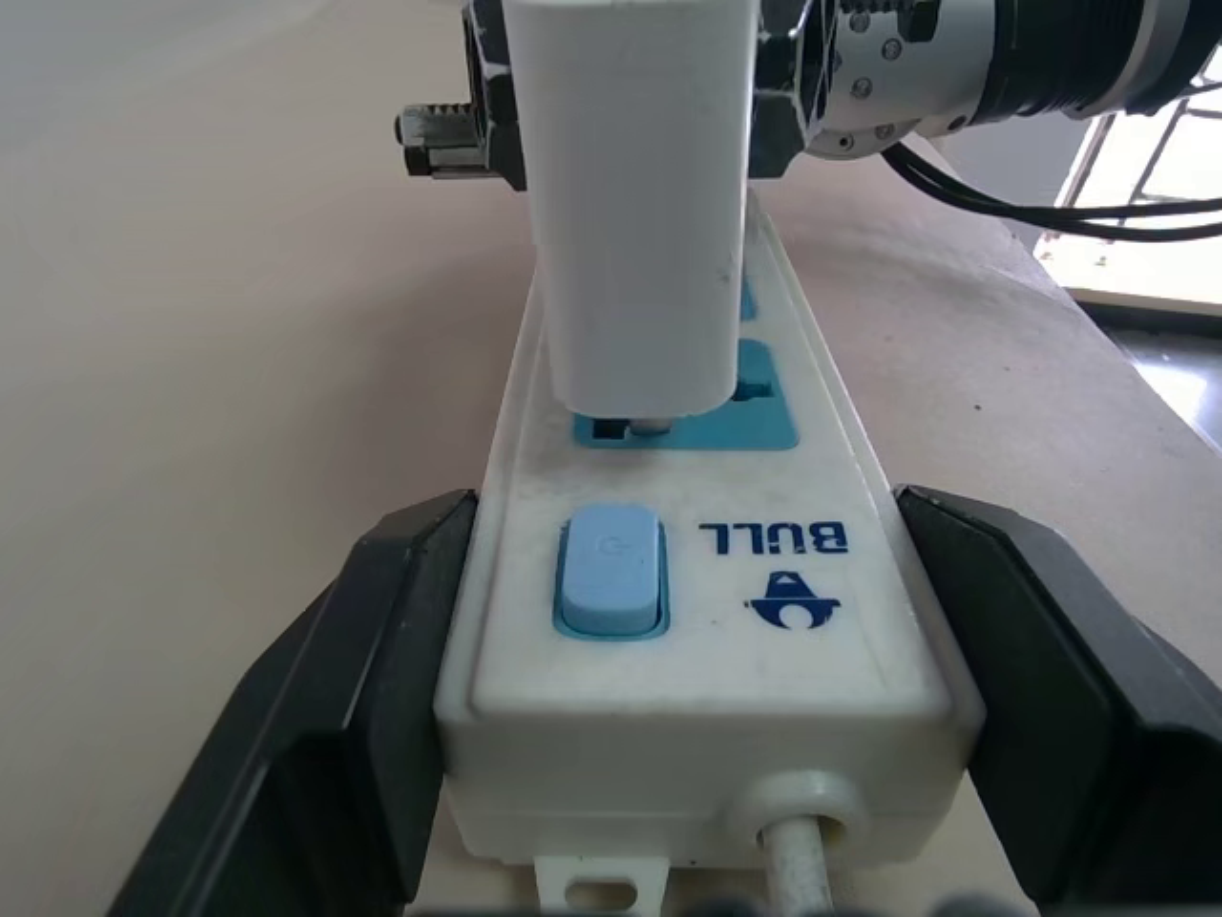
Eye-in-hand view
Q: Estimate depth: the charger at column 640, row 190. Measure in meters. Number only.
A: 0.07
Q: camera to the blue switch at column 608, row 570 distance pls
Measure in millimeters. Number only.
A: 85
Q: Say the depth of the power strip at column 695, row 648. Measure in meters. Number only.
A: 0.08
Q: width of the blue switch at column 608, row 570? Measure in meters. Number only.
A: 0.01
